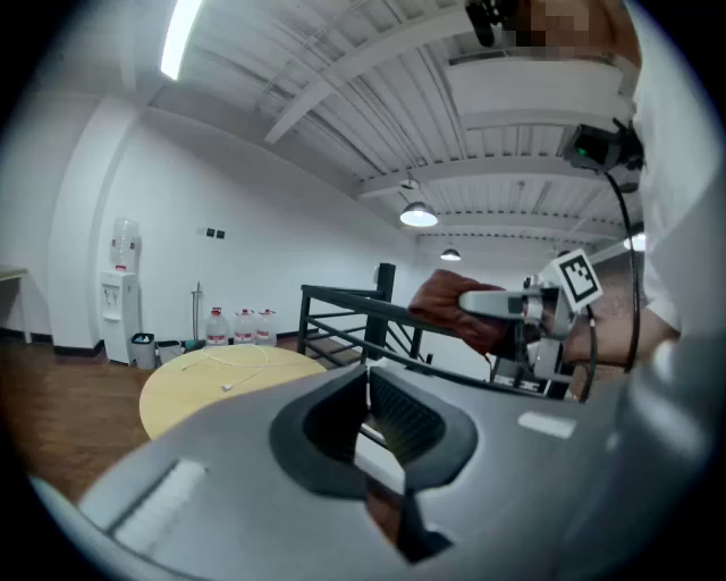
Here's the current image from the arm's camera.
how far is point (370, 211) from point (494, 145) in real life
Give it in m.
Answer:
approximately 2.15 meters
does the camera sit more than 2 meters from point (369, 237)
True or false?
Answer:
true
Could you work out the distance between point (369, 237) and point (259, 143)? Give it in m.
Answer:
approximately 2.22 meters
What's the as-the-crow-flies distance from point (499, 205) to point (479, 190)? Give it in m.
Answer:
approximately 0.59 meters
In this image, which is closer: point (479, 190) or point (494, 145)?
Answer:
point (494, 145)
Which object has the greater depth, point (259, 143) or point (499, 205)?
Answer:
point (499, 205)
